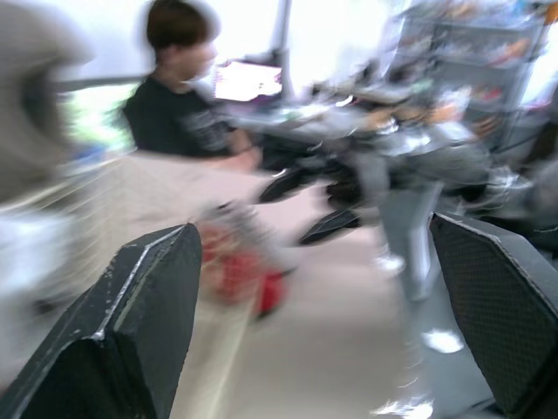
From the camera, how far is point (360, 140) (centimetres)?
About 34.5 centimetres.

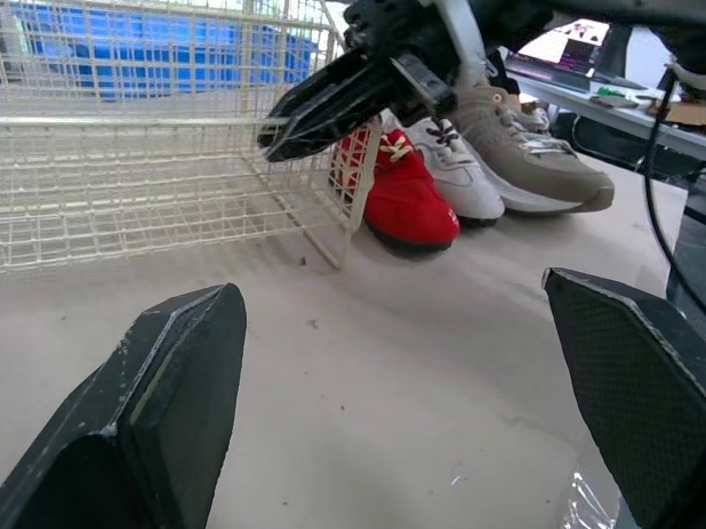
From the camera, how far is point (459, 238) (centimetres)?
About 37.0 centimetres.

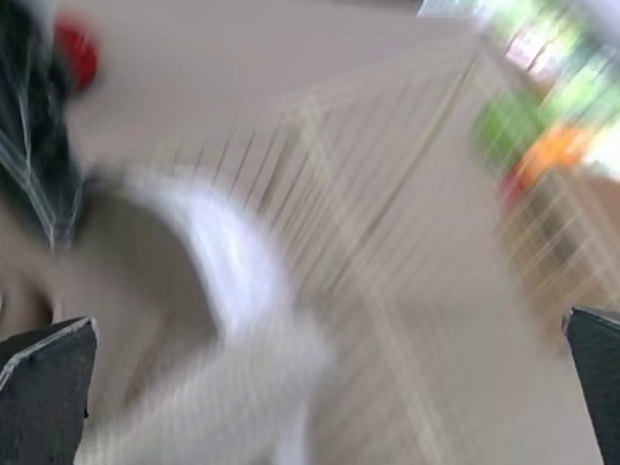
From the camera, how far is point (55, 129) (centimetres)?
About 20.0 centimetres.

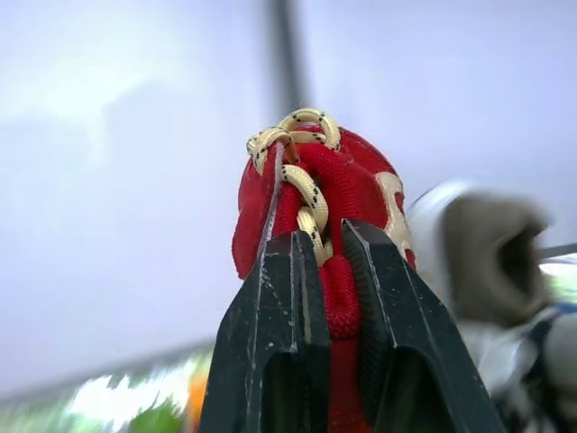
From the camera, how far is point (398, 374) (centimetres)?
About 6.1 centimetres.

